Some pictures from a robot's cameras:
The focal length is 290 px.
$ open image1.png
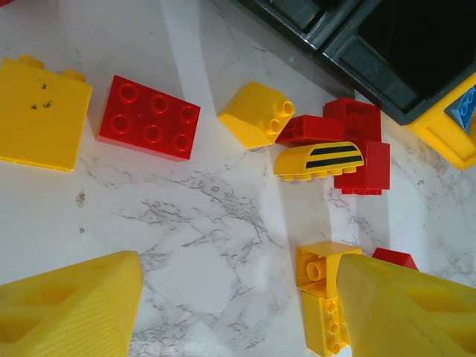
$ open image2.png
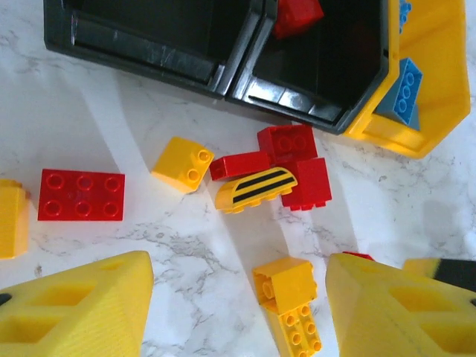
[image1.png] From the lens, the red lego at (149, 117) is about 6 inches away.
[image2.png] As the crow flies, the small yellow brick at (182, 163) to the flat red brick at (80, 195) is 3 inches.
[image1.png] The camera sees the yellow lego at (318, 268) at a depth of 8 inches.
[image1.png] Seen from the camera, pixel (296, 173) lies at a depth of 8 inches.
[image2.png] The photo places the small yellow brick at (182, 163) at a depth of 8 inches.
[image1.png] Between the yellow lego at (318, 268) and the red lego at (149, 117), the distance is 6 inches.
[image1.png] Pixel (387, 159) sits 9 inches from the camera.
